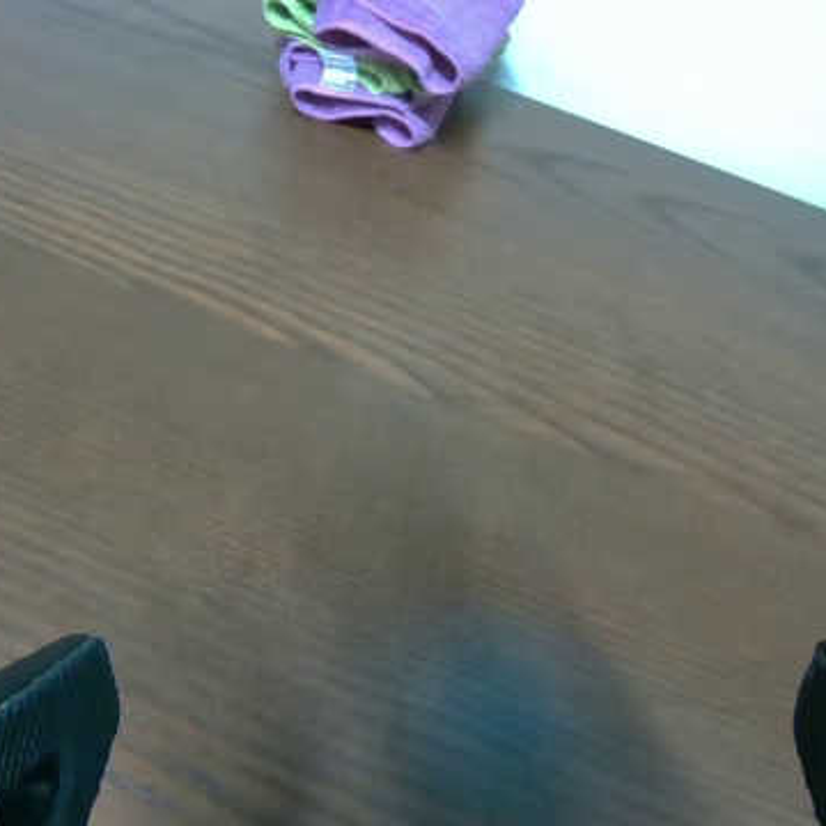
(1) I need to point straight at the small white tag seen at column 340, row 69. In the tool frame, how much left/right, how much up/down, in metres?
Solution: Left: 0.066 metres / up: 0.062 metres
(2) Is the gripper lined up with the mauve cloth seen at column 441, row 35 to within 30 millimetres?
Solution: No
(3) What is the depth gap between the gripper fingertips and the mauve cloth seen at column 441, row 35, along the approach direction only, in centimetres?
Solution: 39.2 centimetres
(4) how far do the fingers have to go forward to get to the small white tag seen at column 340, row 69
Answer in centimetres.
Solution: 41.4 centimetres
